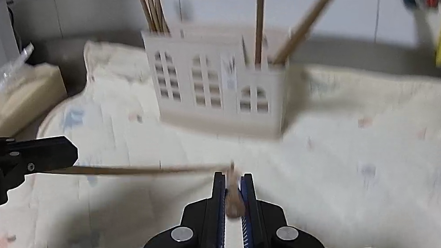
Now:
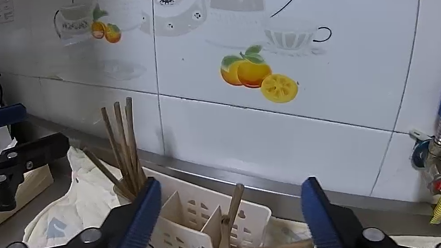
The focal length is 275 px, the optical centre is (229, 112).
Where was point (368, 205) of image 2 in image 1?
[375, 43]
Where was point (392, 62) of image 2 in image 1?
out of view
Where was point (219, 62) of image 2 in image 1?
out of view
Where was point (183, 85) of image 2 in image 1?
out of view
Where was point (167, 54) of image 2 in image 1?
out of view
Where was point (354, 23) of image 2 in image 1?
out of view
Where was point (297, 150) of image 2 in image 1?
out of view
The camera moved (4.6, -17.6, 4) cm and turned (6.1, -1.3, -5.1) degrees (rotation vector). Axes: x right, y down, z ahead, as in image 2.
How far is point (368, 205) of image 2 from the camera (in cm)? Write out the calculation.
Match in image 1: (375, 43)
Lens distortion: too large to triangulate
Depth ≈ 33.6 cm
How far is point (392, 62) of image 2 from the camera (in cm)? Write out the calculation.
Match in image 1: out of view, so can't triangulate
Depth ≈ 27.0 cm
